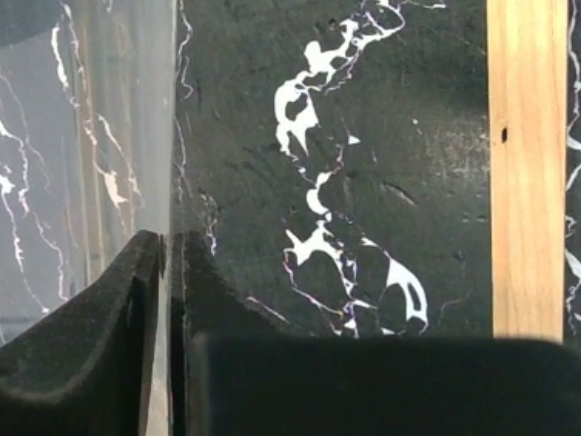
Q: Compute the norm of the vector from the surface at (x=305, y=282) to the surface at (x=281, y=63).
A: ~8.5 centimeters
Q: What's the as-the-crow-flies distance from the surface at (x=497, y=213) to the surface at (x=14, y=108)?
A: ~20.5 centimeters
Q: The surface at (x=14, y=108): more than 62 centimeters from the lens or not? (yes/no)
A: No
Q: I'd like the distance from the camera to the surface at (x=51, y=77).
A: ~27.1 centimeters
Q: Would you say the surface at (x=305, y=282) sits under 15 centimeters away from the camera? (yes/no)
A: No
Q: Please tell me the depth of the surface at (x=281, y=63) as seen from the camera.
A: ~23.3 centimeters
